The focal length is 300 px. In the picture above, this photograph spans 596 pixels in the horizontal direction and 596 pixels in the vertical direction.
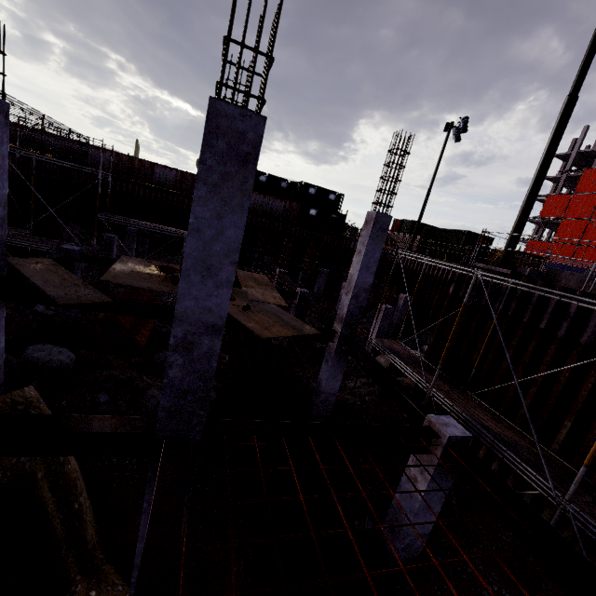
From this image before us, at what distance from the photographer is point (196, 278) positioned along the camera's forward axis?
349 cm

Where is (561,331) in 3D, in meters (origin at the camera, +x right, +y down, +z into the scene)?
(7.01, 0.88, 7.95)

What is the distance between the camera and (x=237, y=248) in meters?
3.51

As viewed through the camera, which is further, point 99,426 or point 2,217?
point 2,217

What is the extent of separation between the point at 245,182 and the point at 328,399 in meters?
9.18

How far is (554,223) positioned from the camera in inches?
2135

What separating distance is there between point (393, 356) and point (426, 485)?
6.12 meters

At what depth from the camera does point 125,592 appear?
5234 millimetres

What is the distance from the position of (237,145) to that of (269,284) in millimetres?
11707

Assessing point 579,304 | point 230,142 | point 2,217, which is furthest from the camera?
point 2,217

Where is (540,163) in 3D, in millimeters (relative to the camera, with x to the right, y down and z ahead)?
(8045, -4463, 9883)

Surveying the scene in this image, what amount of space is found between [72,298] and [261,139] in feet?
23.0

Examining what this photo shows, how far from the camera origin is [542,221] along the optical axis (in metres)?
54.9

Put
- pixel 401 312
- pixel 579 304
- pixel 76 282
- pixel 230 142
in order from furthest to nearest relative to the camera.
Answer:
pixel 401 312 → pixel 76 282 → pixel 579 304 → pixel 230 142

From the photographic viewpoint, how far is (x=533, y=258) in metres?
18.4

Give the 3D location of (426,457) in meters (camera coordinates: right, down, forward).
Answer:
(2.56, 3.17, 5.91)

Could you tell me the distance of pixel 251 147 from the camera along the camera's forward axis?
3.24m

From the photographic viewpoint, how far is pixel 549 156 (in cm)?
971

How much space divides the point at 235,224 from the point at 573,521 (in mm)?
8334

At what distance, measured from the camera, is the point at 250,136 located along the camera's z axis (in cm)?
320

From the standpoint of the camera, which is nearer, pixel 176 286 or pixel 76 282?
pixel 76 282

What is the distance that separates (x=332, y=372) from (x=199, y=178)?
8643 mm

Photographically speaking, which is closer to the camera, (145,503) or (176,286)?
(145,503)
